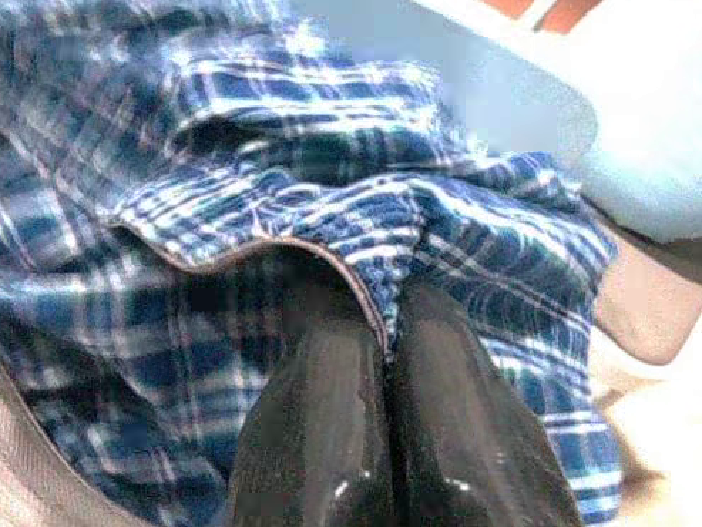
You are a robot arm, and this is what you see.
**Question:** What's the depth of point (358, 326) in this frame in mm?
**Answer:** It's roughly 73 mm from the lens.

**Question:** Find the real distance, not the image one, between point (645, 16) and point (358, 326). In mm, please.
**Answer:** About 722 mm apart.

**Question:** For the log: distance between point (164, 124) and point (674, 138) in mm?
**Answer:** Approximately 656 mm.

**Question:** What's the difference between how far point (674, 138) is and how far point (504, 287) is from the camera in mm?
**Answer:** Depth difference is 521 mm.

**Question:** Estimate the distance from the camera to point (143, 34). In mm, please.
**Answer:** That's 154 mm.

